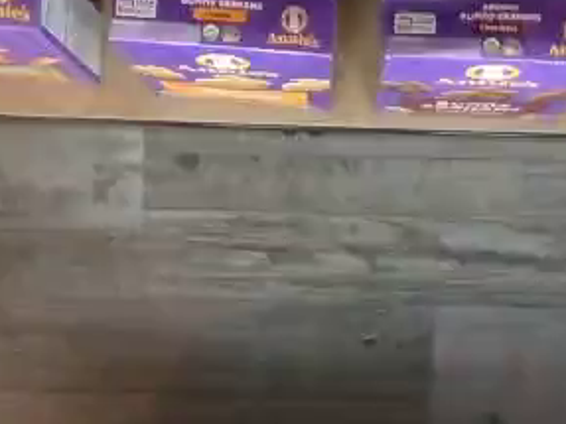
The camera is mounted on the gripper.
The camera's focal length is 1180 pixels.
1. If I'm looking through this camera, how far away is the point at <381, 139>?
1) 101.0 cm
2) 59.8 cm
1
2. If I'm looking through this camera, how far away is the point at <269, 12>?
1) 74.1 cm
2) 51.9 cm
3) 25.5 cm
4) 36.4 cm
1
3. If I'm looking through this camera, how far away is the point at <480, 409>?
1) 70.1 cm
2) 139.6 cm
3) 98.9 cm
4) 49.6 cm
3
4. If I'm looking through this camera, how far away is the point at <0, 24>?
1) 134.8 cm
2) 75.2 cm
2
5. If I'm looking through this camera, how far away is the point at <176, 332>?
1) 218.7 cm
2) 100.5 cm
2
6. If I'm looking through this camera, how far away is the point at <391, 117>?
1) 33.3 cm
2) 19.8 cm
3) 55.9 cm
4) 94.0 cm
4
